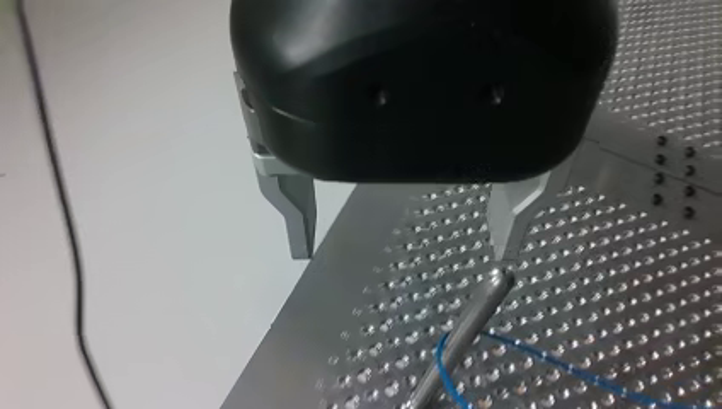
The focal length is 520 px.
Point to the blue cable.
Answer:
(441, 370)

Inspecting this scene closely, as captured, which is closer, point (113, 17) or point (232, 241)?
point (232, 241)

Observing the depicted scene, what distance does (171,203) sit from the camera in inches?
16.34

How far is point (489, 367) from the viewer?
363 millimetres

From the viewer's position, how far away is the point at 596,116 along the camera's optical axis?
1.813 ft

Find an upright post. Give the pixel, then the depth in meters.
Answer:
(472,317), 0.241 meters

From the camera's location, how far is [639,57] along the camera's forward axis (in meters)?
0.635

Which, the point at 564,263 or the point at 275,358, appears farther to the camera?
the point at 564,263

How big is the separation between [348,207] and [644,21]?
20.86 inches

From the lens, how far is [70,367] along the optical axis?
0.334 m

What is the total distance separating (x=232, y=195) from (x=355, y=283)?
130 mm

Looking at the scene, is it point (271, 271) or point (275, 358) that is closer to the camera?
point (275, 358)

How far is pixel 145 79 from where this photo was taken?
1.661ft

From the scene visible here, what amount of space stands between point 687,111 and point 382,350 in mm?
466

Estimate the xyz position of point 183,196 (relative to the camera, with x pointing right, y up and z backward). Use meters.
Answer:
(-0.149, 0.019, -0.421)

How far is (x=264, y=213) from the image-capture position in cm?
42.1

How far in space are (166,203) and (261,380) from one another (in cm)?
17.0

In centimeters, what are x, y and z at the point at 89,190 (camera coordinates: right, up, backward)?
(-22.1, 2.4, -41.4)

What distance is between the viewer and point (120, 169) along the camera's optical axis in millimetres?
430
